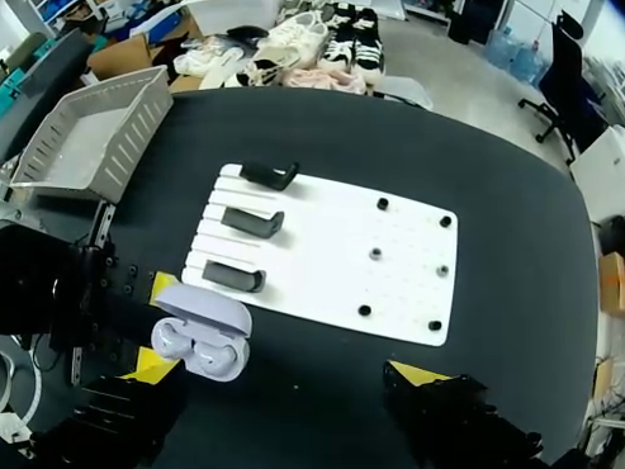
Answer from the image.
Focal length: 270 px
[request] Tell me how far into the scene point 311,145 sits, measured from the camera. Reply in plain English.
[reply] Looking through the camera, point 311,145 is about 0.343 metres away.
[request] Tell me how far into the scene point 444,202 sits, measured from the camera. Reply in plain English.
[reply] Looking through the camera, point 444,202 is about 0.313 metres away.
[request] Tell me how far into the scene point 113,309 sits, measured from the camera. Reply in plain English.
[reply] Looking through the camera, point 113,309 is about 0.122 metres away.
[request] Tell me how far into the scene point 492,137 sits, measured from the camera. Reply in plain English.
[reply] Looking through the camera, point 492,137 is about 0.364 metres away.
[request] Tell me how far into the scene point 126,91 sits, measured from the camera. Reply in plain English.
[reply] Looking through the camera, point 126,91 is about 0.365 metres away.
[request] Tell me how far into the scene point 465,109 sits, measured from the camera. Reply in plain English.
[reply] Looking through the camera, point 465,109 is about 1.441 metres away.
